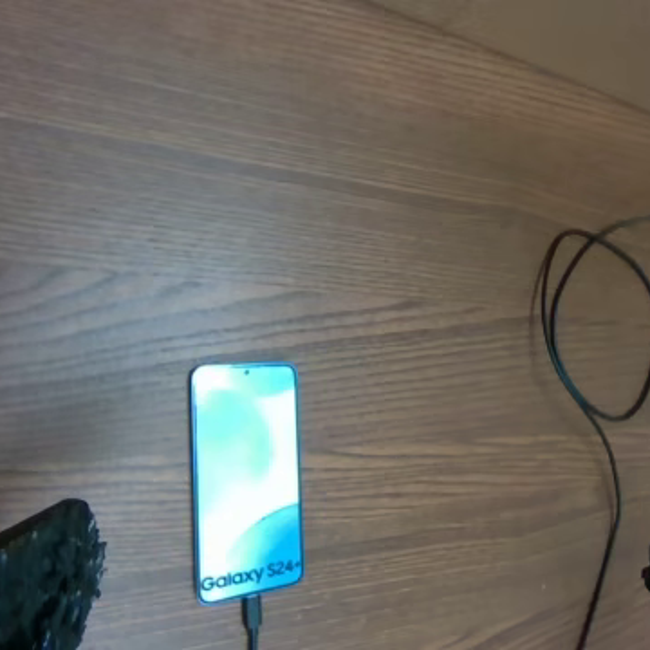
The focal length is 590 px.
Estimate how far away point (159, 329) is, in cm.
39.3
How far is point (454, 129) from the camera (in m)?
0.54
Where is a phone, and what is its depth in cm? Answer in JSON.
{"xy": [246, 439], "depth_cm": 41.0}
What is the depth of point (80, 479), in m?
0.36
